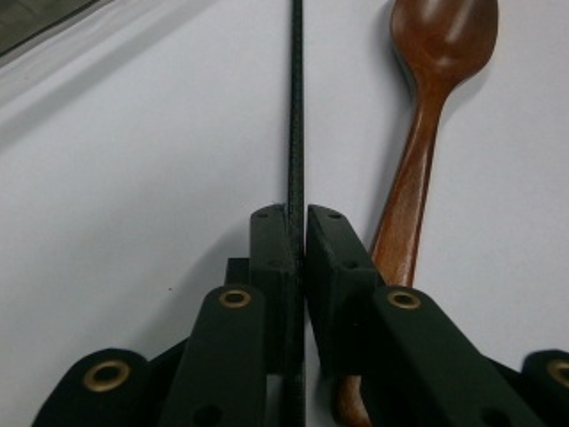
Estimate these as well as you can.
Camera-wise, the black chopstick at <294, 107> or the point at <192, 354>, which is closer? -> the point at <192, 354>
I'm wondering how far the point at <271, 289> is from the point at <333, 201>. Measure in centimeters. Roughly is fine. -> About 6 centimeters, straight-line.
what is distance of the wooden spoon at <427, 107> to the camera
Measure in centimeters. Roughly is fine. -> Close to 13 centimeters.
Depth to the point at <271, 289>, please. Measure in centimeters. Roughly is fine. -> Roughly 8 centimeters.
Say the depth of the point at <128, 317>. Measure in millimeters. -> It's about 102 millimeters away.
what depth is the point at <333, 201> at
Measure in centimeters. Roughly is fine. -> Looks like 13 centimeters.
